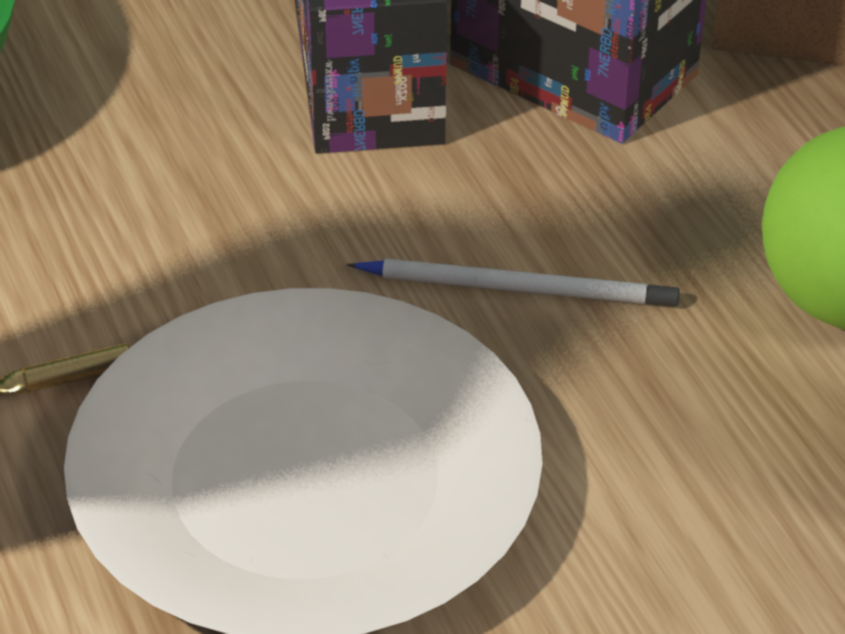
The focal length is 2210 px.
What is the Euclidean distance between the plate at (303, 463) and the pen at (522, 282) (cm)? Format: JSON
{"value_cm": 13.0}
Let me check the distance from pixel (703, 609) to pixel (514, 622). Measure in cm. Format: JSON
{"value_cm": 6.8}
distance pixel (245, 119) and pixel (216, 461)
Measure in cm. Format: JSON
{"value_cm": 21.0}
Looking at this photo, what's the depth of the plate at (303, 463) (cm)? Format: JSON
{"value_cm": 83.0}
